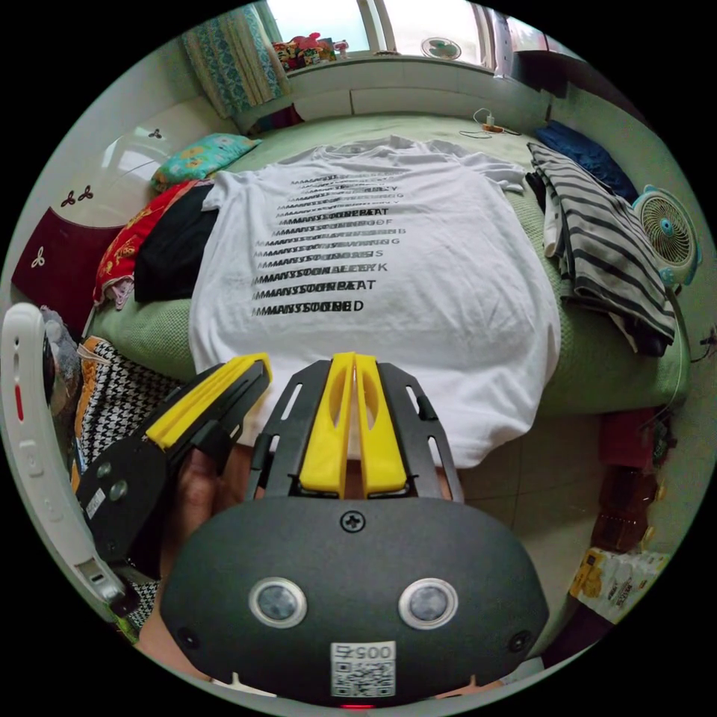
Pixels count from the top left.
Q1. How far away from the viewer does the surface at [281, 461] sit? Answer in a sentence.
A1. I'd say 6.4 centimetres.

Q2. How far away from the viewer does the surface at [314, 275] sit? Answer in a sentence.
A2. I'd say 24.3 centimetres.

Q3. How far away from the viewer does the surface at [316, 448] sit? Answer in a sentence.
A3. I'd say 7.0 centimetres.

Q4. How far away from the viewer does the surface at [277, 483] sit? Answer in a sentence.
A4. I'd say 5.7 centimetres.

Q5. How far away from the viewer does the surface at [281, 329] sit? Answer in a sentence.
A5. I'd say 23.6 centimetres.

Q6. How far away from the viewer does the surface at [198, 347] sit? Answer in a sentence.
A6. I'd say 26.1 centimetres.

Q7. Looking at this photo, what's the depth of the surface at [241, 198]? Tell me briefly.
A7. About 31.8 centimetres.

